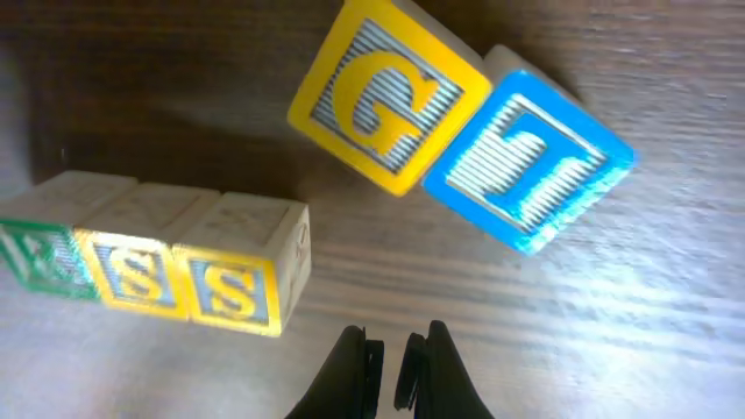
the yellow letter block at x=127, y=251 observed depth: 10.6 cm.
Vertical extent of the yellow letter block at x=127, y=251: 3.1 cm.
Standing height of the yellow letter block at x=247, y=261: 3.1 cm.
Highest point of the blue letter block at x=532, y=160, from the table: 3.1 cm.
